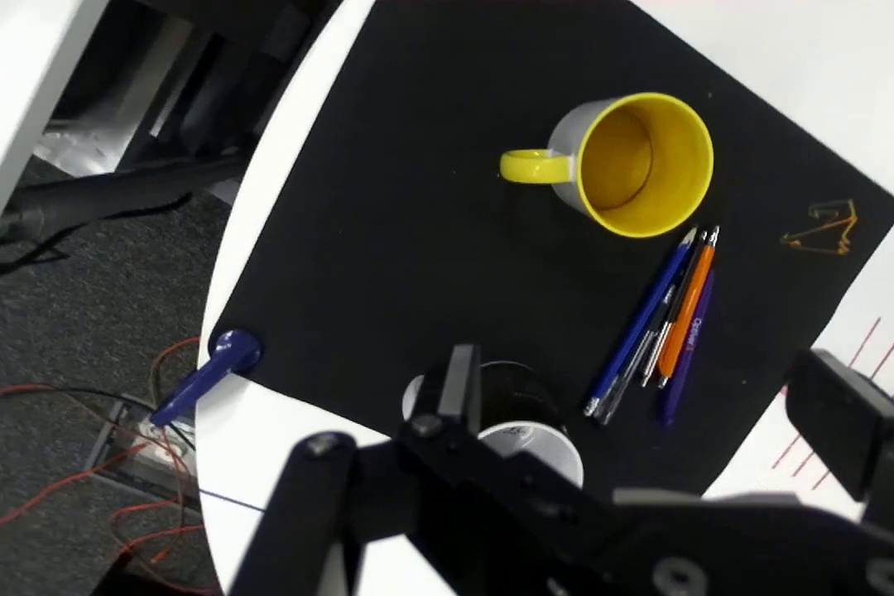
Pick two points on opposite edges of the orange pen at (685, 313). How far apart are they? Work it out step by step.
Physical span: about 13.6 cm
Edge pixels: (659, 383), (719, 227)
Apparent span = sqrt((719 - 659)^2 + (383 - 227)^2) = 167 px
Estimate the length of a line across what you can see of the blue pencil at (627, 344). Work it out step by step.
Physical span: about 17.3 cm
Edge pixels: (587, 415), (694, 228)
Apparent span = sqrt((694 - 587)^2 + (415 - 228)^2) = 215 px
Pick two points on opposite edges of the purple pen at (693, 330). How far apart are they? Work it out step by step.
Physical span: about 13.7 cm
Edge pixels: (663, 426), (712, 272)
Apparent span = sqrt((712 - 663)^2 + (426 - 272)^2) = 162 px
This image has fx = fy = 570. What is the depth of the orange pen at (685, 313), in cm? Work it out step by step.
Distance from the camera = focal length * physical span / apparent span = 570 * 13.6 / 167 = 46.4 cm
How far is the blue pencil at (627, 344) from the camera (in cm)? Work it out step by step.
Distance from the camera = focal length * physical span / apparent span = 570 * 17.3 / 215 = 45.9 cm
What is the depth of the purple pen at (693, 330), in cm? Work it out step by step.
Distance from the camera = focal length * physical span / apparent span = 570 * 13.7 / 162 = 48.2 cm
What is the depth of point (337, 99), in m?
0.381
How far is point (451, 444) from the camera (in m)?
0.107
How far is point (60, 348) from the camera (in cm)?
113.5
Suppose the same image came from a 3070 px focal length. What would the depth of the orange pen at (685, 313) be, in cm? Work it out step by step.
Distance from the camera = focal length * physical span / apparent span = 3070 * 13.6 / 167 = 250.0 cm
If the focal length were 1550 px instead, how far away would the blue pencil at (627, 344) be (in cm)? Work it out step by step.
Distance from the camera = focal length * physical span / apparent span = 1550 * 17.3 / 215 = 124.7 cm
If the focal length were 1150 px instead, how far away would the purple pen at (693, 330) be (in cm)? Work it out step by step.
Distance from the camera = focal length * physical span / apparent span = 1150 * 13.7 / 162 = 97.3 cm
